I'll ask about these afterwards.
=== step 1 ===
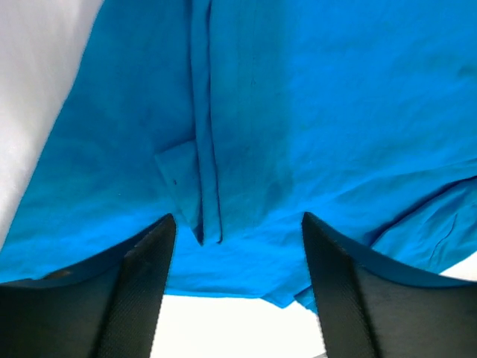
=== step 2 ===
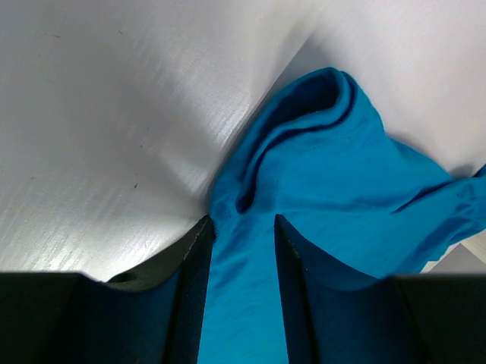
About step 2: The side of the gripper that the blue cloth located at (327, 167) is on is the right.
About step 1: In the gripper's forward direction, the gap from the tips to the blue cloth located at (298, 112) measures 4.3 cm.
